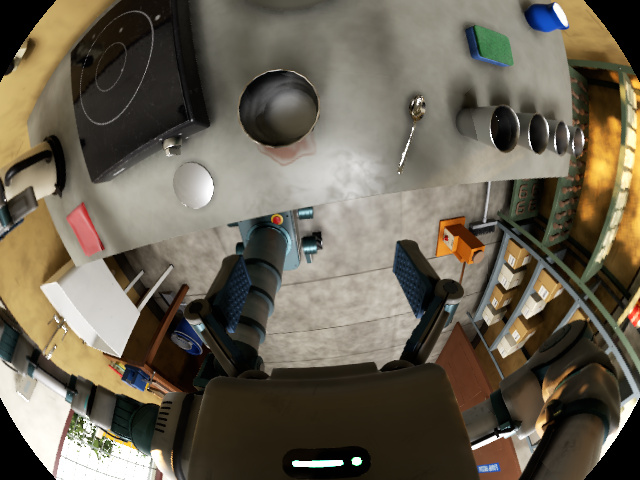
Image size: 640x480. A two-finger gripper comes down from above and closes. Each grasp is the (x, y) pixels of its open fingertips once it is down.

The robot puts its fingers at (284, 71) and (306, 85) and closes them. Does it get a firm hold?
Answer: No

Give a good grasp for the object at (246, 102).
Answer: [[246, 138], [324, 128]]

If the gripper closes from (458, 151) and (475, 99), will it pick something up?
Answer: No

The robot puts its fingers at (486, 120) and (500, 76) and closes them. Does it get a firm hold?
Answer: No

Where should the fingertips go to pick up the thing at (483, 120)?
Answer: [[480, 100], [480, 149]]

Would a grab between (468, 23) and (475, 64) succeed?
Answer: Yes

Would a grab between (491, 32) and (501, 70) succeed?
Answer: Yes

